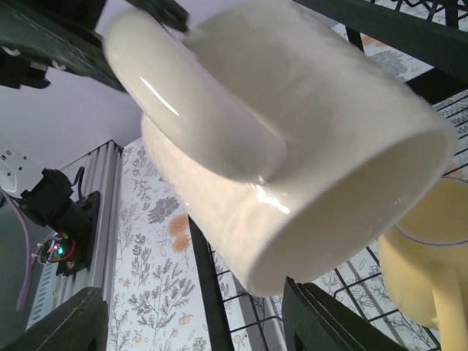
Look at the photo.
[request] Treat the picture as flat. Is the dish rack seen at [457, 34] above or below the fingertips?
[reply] The dish rack seen at [457, 34] appears above the fingertips in the picture.
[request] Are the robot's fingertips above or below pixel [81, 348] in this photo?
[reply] The robot's fingertips appear above pixel [81, 348] in the photo.
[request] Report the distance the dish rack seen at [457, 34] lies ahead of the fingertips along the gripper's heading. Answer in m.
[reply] 0.073 metres.
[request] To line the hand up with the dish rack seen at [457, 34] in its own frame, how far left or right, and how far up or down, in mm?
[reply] It's 99 millimetres right and 71 millimetres up in the gripper's frame.
